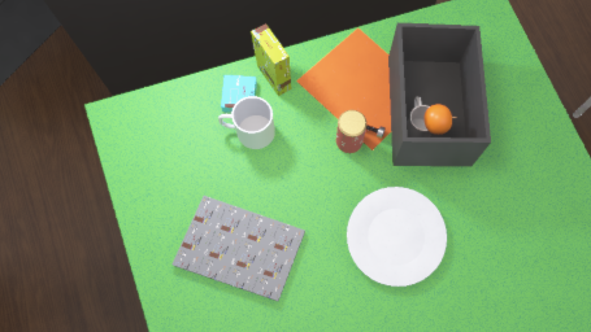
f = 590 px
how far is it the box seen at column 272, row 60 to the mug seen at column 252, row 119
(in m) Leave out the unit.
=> 0.19
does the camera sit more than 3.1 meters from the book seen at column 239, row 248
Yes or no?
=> No
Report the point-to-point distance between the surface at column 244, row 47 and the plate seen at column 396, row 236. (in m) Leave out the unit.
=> 0.92
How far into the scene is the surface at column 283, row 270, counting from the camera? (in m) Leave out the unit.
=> 1.35
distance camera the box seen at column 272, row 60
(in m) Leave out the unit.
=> 1.35
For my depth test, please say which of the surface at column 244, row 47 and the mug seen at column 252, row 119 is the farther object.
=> surface at column 244, row 47
